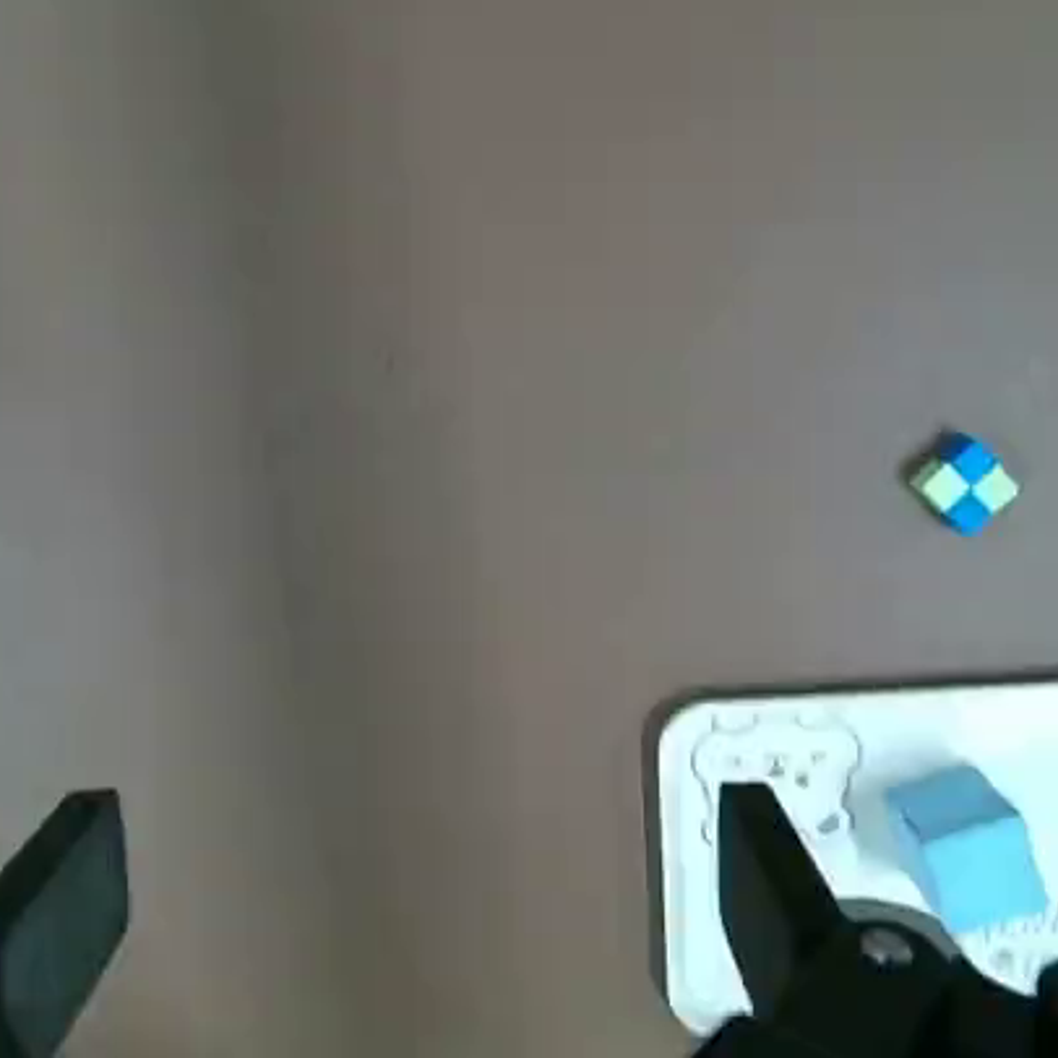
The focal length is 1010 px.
Prompt: After the wrist spins the camera 360 degrees about its viewing axis, where does the blue block near <960, 835> appear, left or right?
Response: Right.

Prompt: Which way should the camera pan to push the blue block near <960, 835> further from the centre of the view, right or left?
Response: Left.

